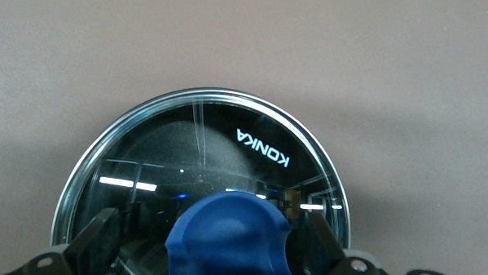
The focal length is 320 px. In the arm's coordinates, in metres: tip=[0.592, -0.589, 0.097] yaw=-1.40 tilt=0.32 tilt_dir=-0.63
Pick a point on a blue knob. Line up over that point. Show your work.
Blue knob: at (230, 246)
Going straight down, the gripper lands at: (212, 229)
Error right in the picture ≈ 0.006 m
Error up in the picture ≈ -0.003 m
Picture right, in the arm's axes = (cos(yaw), sin(yaw)) = (cos(-1.40), sin(-1.40)) = (0.170, -0.985)
Picture up, in the arm's axes = (-sin(yaw), cos(yaw)) = (0.985, 0.170)
Move = error right × picture right + error up × picture up = 0.006 × (0.170, -0.985) + (-0.003) × (0.985, 0.170) = (-0.002, -0.006) m
New position = tip + move = (0.592, -0.589) + (-0.002, -0.006) = (0.590, -0.595) m
Length of the move = √((-0.002)² + (-0.006)²) = 0.006 m
Lined up before the move (within 0.02 m)? 0.006 < 0.02, so yes
